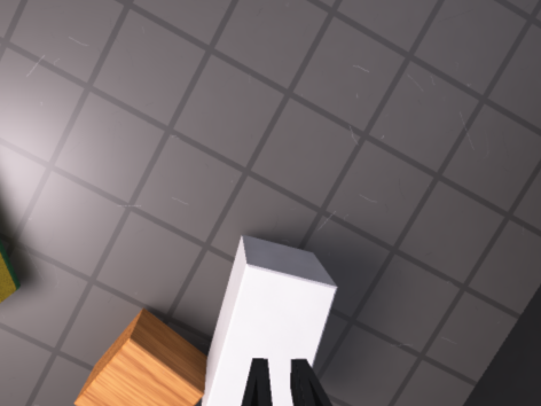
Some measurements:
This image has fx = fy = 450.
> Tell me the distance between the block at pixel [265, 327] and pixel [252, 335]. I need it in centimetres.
0.8 cm
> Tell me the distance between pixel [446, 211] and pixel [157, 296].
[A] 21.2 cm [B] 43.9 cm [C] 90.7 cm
[A] 21.2 cm
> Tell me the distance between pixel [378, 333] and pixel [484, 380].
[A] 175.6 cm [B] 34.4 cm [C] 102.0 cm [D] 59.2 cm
[D] 59.2 cm
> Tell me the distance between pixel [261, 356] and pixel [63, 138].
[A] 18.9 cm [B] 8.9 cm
[A] 18.9 cm
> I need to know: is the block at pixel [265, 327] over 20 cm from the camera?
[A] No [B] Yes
[B] Yes
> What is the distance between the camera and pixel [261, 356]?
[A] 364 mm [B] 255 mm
[B] 255 mm
